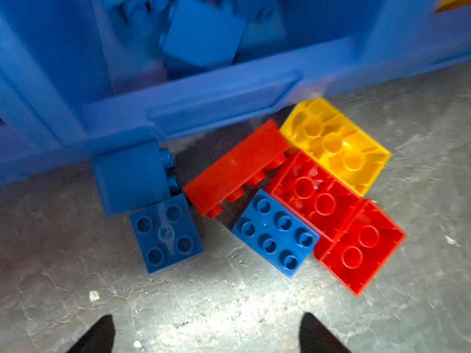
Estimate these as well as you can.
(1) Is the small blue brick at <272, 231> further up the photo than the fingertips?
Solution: yes
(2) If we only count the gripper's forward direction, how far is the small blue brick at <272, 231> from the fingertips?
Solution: ~2in
